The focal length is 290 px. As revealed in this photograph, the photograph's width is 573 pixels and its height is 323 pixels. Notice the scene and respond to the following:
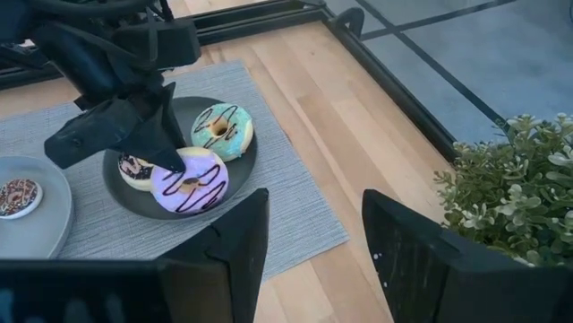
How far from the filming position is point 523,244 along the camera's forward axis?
0.581 ft

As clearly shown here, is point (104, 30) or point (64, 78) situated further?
point (64, 78)

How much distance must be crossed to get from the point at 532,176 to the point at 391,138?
23.9 centimetres

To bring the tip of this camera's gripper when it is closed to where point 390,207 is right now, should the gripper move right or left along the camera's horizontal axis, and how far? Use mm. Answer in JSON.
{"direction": "right", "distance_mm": 22}

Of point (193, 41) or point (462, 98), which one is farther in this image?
point (462, 98)

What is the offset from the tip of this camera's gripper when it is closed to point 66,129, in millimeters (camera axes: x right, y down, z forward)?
(-159, -38, 85)

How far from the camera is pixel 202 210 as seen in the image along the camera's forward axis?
338 mm

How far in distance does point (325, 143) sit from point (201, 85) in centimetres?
22.6

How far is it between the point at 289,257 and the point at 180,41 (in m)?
0.242

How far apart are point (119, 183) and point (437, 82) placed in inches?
72.93

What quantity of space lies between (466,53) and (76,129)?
2.212 meters

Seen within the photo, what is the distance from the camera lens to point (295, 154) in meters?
0.405

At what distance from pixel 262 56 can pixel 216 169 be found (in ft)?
0.917

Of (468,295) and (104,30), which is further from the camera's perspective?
(104,30)

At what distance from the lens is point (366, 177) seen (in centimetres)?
39.0

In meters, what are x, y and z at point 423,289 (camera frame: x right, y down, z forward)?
(0.032, 0.031, 0.068)

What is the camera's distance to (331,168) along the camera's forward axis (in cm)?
39.6

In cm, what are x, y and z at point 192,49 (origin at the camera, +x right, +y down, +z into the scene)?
(-7.9, -9.2, 24.3)

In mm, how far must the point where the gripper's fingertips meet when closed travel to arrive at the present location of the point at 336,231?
250

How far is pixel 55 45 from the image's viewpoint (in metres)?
0.210

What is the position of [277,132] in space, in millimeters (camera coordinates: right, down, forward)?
(-13, -39, 426)

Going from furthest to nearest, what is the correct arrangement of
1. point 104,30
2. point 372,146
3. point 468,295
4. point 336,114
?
point 336,114, point 372,146, point 104,30, point 468,295

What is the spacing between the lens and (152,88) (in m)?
0.265

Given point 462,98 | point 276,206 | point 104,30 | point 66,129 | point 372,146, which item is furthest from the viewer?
point 462,98

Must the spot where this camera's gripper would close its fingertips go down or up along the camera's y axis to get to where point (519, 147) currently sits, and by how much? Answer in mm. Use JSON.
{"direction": "up", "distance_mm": 27}

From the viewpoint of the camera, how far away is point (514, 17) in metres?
2.077

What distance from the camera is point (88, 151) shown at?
0.648 ft
